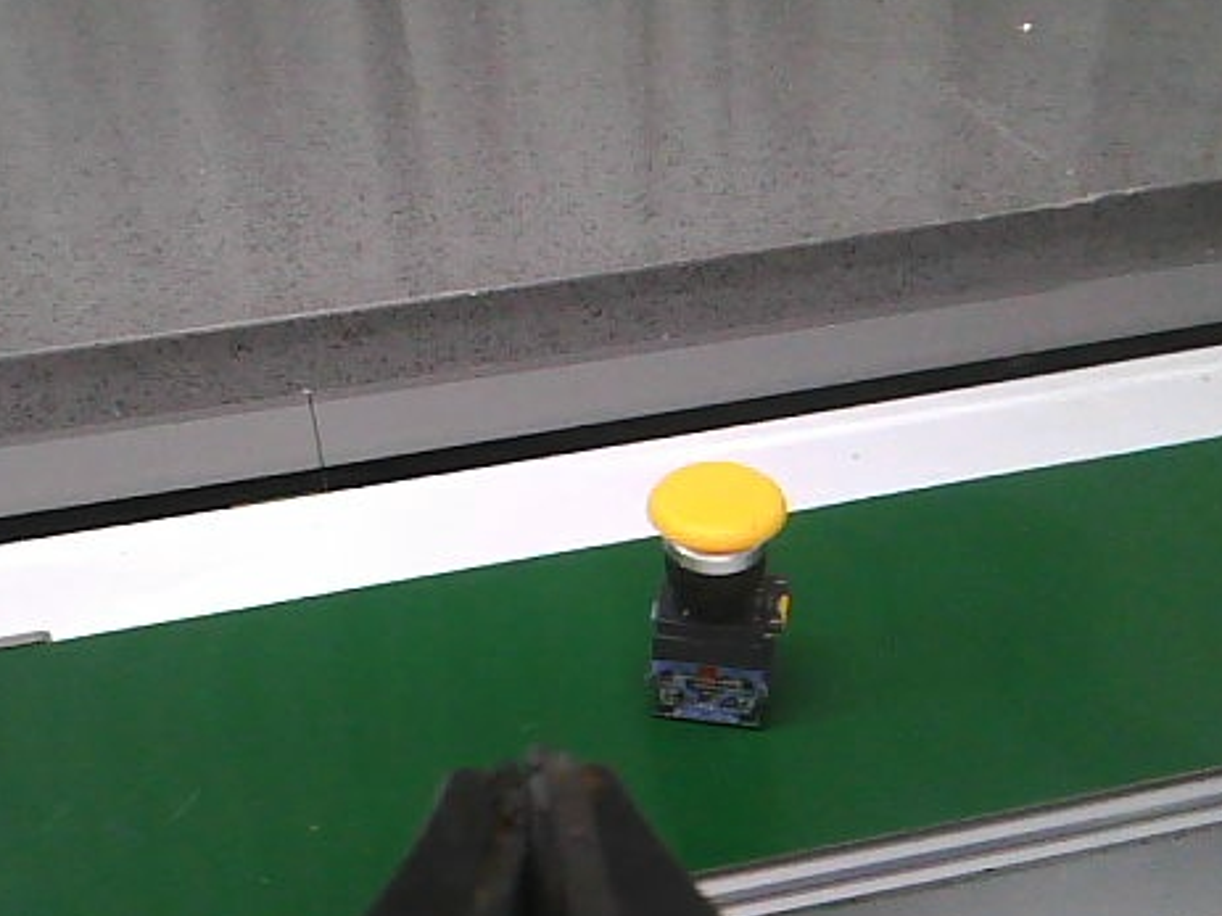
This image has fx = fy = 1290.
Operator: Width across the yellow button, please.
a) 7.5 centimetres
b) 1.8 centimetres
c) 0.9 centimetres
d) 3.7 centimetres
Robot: d)
